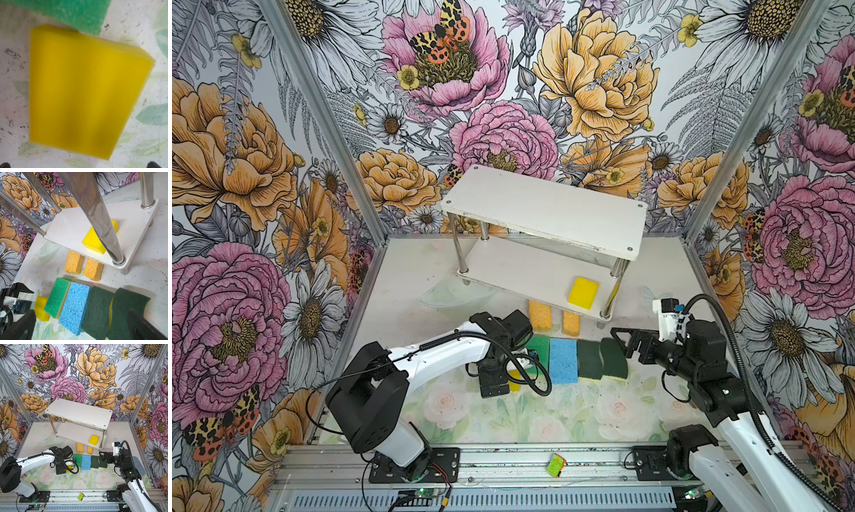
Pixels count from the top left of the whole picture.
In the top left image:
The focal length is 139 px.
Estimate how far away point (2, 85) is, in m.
0.125
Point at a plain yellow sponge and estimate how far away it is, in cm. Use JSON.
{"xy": [85, 93], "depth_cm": 8.9}
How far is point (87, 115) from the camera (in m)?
0.097
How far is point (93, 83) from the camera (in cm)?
8.6
